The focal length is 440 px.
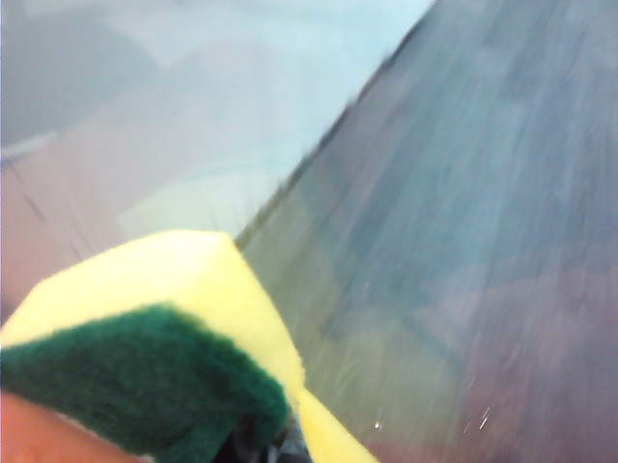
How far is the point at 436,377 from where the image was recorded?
1013 millimetres

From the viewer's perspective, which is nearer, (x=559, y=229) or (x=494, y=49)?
(x=559, y=229)

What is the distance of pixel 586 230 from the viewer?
1.317 m

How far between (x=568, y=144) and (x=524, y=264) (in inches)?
25.69

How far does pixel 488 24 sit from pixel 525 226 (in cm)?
152.5

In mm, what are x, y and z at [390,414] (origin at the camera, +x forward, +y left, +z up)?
(959, -165, -401)

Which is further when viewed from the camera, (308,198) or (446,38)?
(446,38)

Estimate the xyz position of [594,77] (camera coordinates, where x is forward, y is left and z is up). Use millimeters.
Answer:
(1941, -1234, 674)

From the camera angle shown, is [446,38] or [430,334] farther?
[446,38]

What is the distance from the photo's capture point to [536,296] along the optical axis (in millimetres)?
1157

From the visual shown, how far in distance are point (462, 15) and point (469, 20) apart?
7.1 cm

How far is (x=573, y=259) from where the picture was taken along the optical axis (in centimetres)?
123.9

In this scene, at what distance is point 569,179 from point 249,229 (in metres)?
1.070

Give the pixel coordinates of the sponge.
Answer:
[165, 338]

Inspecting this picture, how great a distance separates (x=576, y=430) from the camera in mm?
923

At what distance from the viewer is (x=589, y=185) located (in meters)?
1.451

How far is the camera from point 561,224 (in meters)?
1.336

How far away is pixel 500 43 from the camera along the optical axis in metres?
2.193
